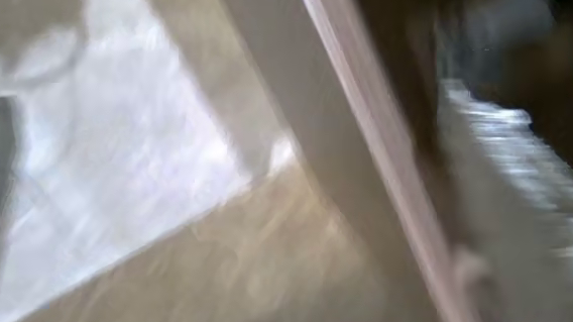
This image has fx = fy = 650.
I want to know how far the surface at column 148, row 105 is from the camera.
750 millimetres
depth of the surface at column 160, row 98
752 millimetres
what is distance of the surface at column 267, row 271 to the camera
715 millimetres
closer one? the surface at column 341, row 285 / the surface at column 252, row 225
the surface at column 341, row 285
